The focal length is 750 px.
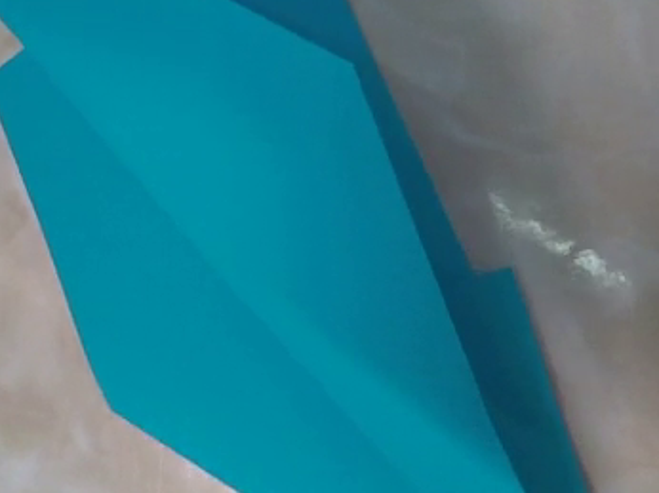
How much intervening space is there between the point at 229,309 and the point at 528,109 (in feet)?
0.25

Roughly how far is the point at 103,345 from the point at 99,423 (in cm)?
1.9

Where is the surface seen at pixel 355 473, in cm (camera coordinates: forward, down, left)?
(15.6, 4.8, -0.5)

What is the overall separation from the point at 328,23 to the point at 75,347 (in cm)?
9.8

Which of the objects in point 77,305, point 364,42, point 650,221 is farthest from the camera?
point 77,305

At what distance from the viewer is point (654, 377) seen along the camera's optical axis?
13.1 cm

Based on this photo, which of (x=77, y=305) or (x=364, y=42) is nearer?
(x=364, y=42)

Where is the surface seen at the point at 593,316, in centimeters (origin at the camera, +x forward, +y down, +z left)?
(13.6, 1.3, -4.9)

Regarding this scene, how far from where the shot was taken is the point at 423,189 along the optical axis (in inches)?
5.86

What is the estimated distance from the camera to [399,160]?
0.495 ft

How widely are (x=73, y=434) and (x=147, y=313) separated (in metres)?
0.04

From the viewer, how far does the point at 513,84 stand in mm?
142

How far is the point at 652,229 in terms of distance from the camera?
0.13 meters

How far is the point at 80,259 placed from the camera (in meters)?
0.18

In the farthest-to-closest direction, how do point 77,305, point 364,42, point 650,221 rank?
point 77,305, point 364,42, point 650,221

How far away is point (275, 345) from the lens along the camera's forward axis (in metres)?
0.16

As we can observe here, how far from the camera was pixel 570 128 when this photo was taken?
13.8cm

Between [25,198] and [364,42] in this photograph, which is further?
[25,198]

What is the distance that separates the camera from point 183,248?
6.81 inches

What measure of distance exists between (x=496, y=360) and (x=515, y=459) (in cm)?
1.9

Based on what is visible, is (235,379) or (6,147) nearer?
(235,379)

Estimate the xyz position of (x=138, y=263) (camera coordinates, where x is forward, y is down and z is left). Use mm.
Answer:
(178, 4, 44)
